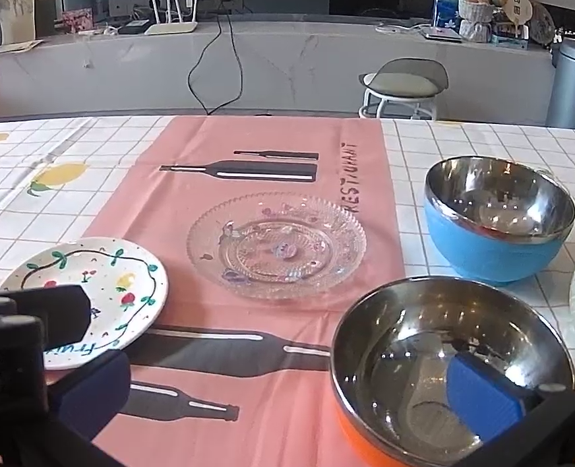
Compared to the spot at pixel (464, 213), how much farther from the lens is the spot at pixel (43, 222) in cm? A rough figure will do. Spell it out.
seven centimetres
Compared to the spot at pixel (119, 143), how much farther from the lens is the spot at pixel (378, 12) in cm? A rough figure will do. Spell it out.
one hundred twenty-three centimetres
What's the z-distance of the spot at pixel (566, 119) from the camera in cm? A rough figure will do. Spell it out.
one hundred fifty-five centimetres
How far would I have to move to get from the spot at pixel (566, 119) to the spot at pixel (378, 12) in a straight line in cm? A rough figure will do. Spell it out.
eighty-five centimetres
